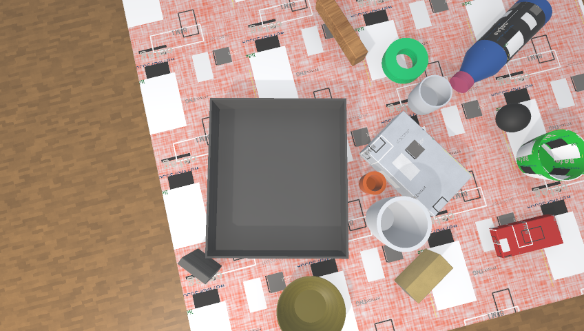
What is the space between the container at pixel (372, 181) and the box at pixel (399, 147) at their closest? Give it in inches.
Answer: 0.2
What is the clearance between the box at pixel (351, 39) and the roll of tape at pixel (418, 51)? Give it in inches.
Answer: 1.1
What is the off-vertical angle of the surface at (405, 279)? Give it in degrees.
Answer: 0
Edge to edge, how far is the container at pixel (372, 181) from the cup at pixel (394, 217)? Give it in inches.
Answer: 0.3
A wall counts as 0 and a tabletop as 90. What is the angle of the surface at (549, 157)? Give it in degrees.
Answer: 89
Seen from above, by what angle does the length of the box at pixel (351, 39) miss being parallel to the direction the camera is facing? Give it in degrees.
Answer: 30
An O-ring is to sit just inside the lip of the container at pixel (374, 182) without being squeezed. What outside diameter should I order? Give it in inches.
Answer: 0.9
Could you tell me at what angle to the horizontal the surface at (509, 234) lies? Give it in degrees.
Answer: 0
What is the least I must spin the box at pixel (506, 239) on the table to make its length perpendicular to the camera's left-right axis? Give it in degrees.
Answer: 78
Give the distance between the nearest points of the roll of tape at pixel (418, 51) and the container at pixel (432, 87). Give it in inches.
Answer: 0.4
